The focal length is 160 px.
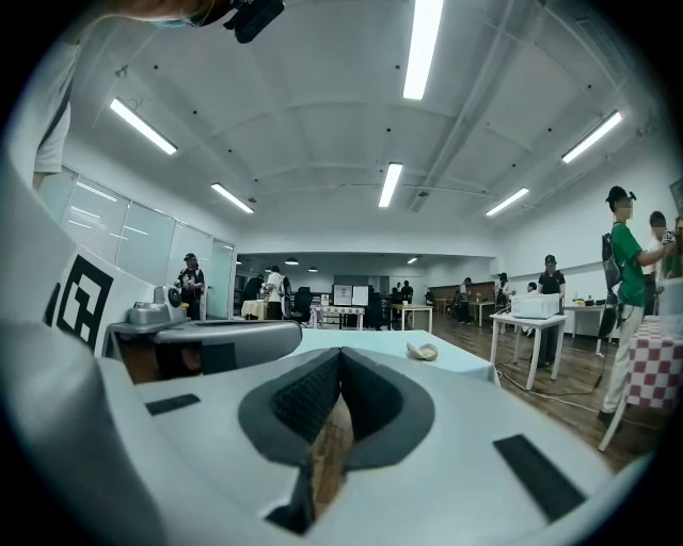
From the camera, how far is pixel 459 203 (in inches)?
136.87

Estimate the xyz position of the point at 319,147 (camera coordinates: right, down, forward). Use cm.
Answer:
(-39.7, -225.5, 251.3)

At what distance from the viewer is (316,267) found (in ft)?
18.266

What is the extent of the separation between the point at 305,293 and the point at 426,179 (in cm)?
367.6

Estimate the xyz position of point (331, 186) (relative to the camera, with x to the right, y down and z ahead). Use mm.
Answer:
(-173, -1474, 2605)

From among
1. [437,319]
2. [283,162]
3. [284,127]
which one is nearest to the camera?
[284,127]

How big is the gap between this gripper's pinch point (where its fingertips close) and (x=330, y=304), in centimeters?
339.0

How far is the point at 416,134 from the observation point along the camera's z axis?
1.988m

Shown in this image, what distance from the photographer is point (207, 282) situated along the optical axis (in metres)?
3.511

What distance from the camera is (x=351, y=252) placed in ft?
13.603

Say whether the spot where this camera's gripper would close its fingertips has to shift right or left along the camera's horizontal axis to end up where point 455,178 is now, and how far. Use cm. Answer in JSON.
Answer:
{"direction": "right", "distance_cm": 238.6}

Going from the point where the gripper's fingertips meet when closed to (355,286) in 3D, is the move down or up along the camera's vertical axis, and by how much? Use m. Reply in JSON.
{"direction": "down", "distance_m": 0.255}

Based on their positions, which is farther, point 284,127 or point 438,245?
point 438,245

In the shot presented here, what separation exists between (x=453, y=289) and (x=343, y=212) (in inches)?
182.28

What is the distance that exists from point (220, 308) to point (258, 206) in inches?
127.03

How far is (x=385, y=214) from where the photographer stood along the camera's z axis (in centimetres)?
418.0

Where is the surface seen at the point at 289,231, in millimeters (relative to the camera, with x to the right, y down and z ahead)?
(-1449, -1097, 4346)

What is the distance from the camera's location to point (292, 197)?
4.042 metres

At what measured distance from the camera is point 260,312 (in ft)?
10.076

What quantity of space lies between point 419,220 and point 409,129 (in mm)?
2566

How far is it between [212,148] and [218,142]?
0.193 m

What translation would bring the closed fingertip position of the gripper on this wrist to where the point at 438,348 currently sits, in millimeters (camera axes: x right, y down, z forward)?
(580, 406, 713)

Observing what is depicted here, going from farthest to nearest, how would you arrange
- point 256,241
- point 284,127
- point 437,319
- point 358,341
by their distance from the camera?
1. point 437,319
2. point 256,241
3. point 284,127
4. point 358,341

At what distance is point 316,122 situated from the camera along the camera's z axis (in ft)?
6.463

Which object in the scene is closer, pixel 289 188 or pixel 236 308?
pixel 289 188

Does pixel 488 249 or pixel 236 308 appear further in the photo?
pixel 236 308

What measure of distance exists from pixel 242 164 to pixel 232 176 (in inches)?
19.39
